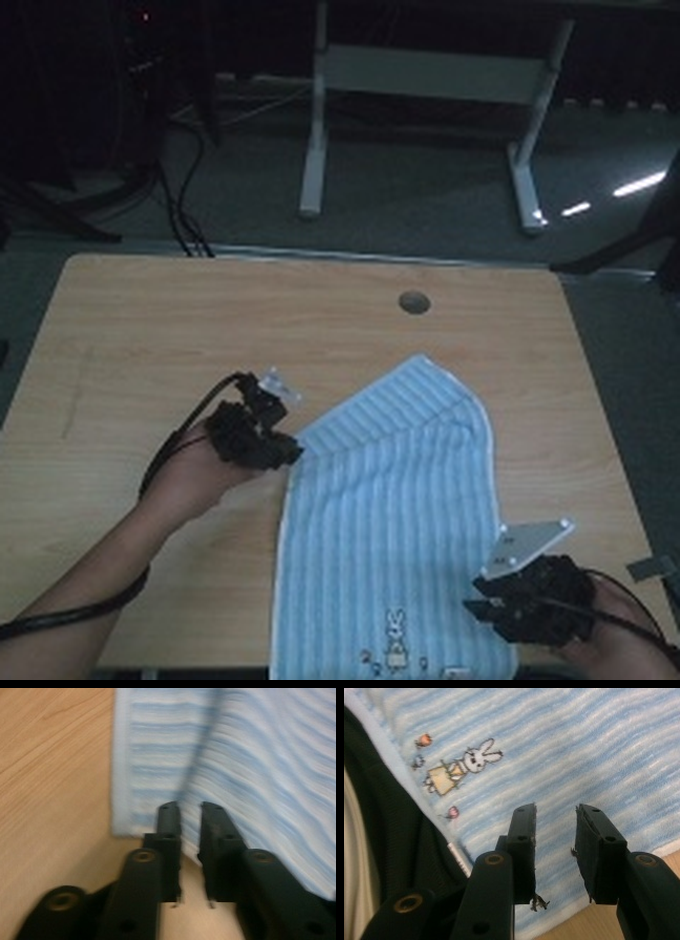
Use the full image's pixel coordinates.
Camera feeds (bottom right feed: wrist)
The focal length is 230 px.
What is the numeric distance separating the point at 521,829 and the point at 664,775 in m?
0.142

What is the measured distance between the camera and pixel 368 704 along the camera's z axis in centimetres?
20.7

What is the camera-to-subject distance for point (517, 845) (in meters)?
0.076

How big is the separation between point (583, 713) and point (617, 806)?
0.078 meters

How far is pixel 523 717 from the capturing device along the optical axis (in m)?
0.180

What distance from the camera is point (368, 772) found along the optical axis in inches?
7.78

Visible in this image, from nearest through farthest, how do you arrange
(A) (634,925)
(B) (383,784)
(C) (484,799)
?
(A) (634,925), (C) (484,799), (B) (383,784)

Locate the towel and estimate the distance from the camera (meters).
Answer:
[605,751], 0.170 meters

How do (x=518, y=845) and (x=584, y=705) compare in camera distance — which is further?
(x=584, y=705)

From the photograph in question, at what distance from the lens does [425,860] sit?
19.0cm

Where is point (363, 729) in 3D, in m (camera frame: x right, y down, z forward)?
(-0.127, -0.073, 0.207)

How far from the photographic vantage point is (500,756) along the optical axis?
17.6 centimetres

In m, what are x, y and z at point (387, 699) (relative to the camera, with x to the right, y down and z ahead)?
(-0.101, -0.094, 0.195)

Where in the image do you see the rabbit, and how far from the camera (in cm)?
(464, 761), 17.7 cm

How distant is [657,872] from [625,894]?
13 millimetres

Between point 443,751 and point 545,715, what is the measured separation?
0.084 meters

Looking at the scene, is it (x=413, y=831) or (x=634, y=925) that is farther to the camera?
(x=413, y=831)

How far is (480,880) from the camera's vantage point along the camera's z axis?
2.52 inches

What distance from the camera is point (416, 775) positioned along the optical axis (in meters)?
0.185
